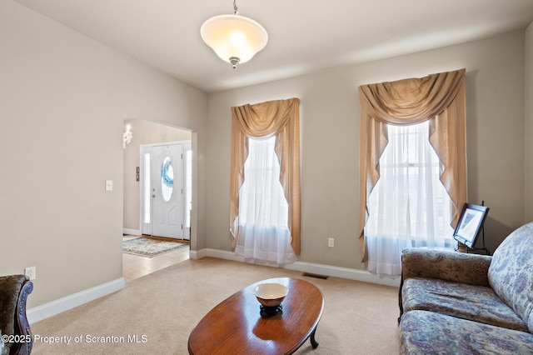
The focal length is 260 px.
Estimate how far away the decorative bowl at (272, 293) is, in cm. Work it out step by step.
Edges: (253, 292), (288, 292)
Actual size ≈ 23.8 cm
Size in the image = 288 − 253 = 35 px
Distance = focal length × actual size / size in the image = 260 × 23.8 / 35 = 176.8 cm
